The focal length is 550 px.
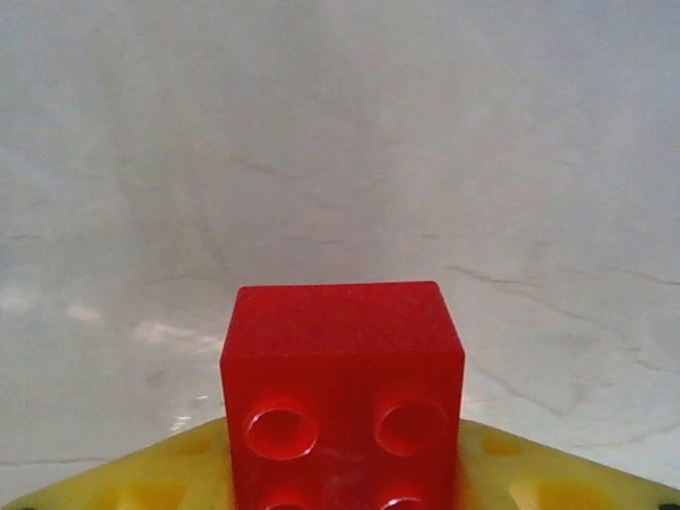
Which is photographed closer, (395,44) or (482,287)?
(395,44)

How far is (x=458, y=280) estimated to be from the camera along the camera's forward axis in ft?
0.41

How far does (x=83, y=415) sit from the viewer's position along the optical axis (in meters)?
0.12

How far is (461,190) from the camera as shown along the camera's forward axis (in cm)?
11.9

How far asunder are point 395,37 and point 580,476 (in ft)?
0.27

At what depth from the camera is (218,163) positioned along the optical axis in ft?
0.35

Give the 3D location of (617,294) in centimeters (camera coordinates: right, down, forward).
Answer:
(6.8, 1.0, 13.5)

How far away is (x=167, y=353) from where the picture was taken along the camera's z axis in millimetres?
121

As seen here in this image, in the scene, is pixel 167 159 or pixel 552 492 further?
pixel 167 159

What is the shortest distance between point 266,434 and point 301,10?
0.244 ft

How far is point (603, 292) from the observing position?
134mm

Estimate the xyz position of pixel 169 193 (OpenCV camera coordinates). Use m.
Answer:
(-0.034, -0.012, 0.109)

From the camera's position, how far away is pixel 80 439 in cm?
12.5

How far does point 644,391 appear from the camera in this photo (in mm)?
148

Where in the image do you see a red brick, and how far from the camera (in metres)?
[337,339], 0.073 metres

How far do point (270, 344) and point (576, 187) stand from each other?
0.279 feet

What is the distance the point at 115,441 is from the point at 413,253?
8.0cm
